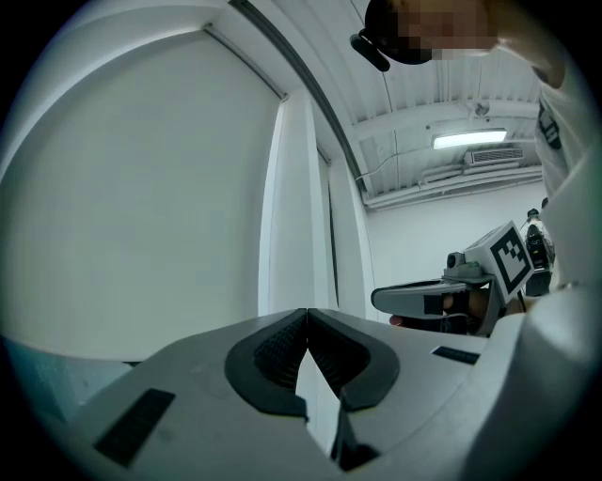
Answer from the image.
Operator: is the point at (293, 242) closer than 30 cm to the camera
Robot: No
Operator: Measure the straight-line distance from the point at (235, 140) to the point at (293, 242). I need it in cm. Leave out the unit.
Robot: 44.6
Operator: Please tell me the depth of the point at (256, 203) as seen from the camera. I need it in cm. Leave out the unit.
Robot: 49.8
